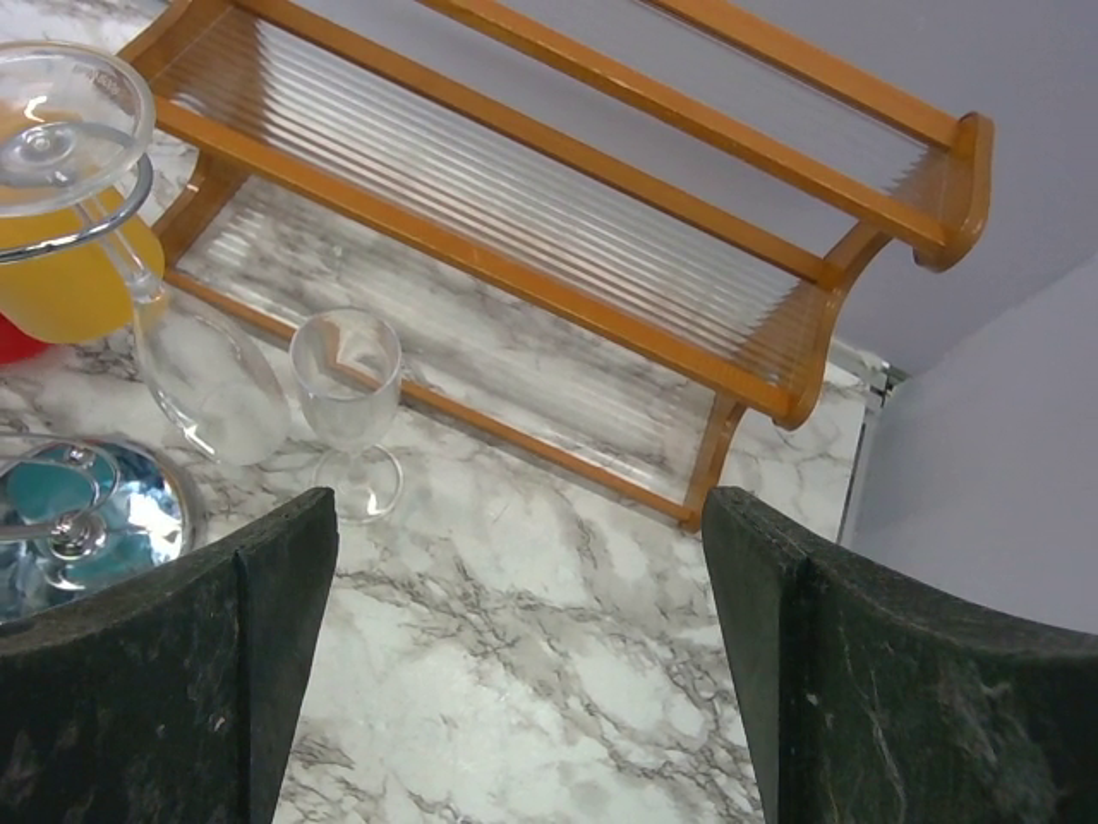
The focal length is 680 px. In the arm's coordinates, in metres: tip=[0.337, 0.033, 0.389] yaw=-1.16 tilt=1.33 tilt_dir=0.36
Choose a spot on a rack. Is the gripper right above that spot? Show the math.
Rack: at (489, 170)
Spot straight below the gripper: (419, 664)
Error right in the image ≈ 0.021 m
Error up in the image ≈ 0.354 m
Image right, in the arm's axes = (cos(yaw), sin(yaw)) = (cos(-1.16), sin(-1.16)) = (0.399, -0.917)
Image up, in the arm's axes = (-sin(yaw), cos(yaw)) = (0.917, 0.399)
Move = error right · image right + error up · image up = 0.021 · (0.399, -0.917) + 0.354 · (0.917, 0.399) = (0.333, 0.122) m
Goal = tip + move = (0.337, 0.033) + (0.333, 0.122) = (0.670, 0.155) m
Distance to move = √(0.333² + 0.122²) = 0.355 m
Lined up (within 0.02 m)? 0.355 ≥ 0.02, so no
